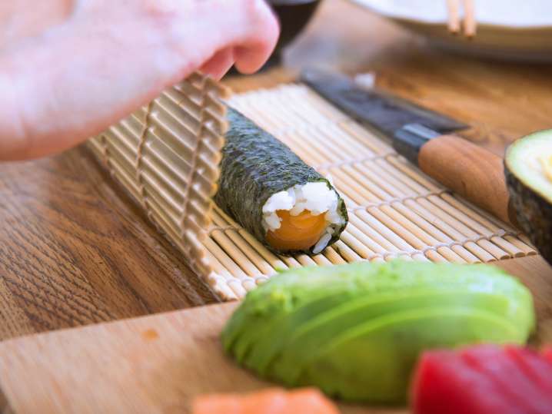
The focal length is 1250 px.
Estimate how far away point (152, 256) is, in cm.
61.8
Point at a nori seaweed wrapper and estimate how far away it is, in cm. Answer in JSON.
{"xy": [261, 175], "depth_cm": 60.6}
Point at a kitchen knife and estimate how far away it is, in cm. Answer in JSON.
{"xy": [422, 140], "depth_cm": 69.8}
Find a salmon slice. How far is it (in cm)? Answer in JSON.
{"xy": [297, 230], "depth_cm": 59.8}
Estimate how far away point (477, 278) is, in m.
0.513
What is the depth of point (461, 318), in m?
0.490
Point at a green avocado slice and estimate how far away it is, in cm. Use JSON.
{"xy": [380, 316], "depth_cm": 48.9}
